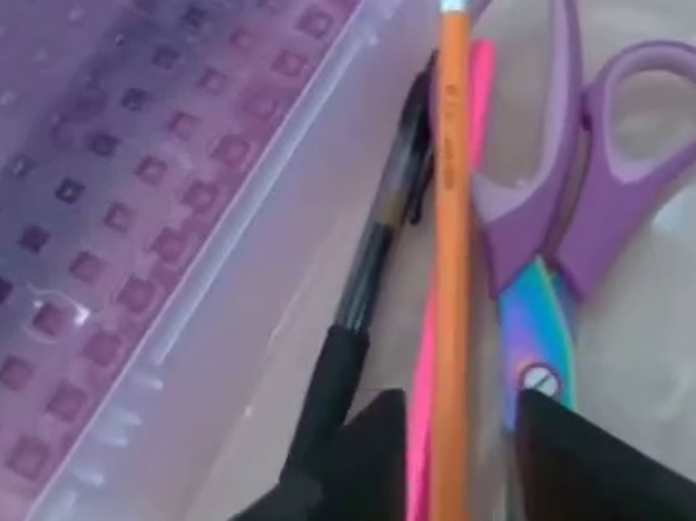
Tell me whether the jaws would still fall short of the pink pen at 420,462 once pushed 1 cm along their axis. Reply YES or NO.
YES
What is the remaining forward travel for the fingers to reach the orange pencil at 451,249?
about 4.0 cm
Distance between end-effector fingertips and the black pen at 374,249?
about 6.3 cm
